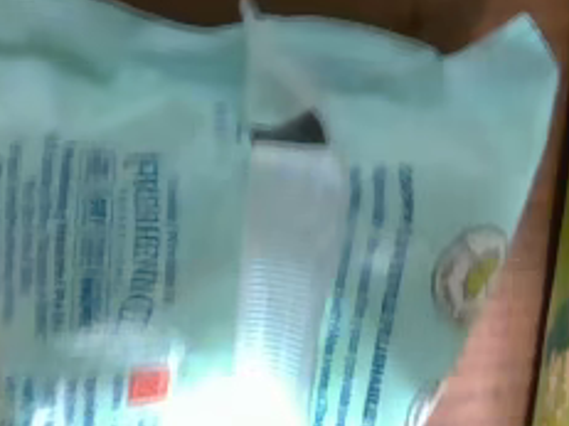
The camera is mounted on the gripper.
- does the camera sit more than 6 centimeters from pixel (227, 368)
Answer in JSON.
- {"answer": true}
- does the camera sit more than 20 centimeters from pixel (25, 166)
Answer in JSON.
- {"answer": false}
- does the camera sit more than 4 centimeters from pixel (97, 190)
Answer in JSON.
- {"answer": true}
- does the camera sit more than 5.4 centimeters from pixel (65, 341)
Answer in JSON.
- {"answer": true}
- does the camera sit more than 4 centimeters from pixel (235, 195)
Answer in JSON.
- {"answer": true}
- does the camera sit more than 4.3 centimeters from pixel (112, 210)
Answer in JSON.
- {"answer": true}
